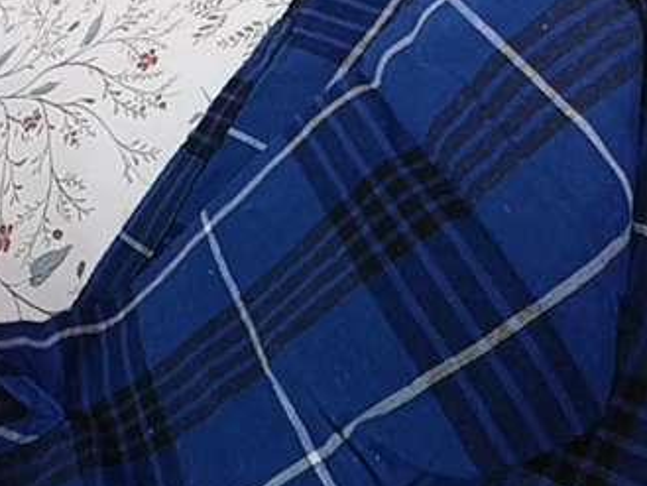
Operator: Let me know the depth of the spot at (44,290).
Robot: about 31.6cm
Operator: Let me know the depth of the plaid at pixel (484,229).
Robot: about 18.4cm
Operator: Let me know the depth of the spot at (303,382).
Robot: about 19.8cm
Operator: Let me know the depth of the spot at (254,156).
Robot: about 27.1cm
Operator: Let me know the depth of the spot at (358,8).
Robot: about 27.2cm
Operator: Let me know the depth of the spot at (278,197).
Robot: about 23.4cm
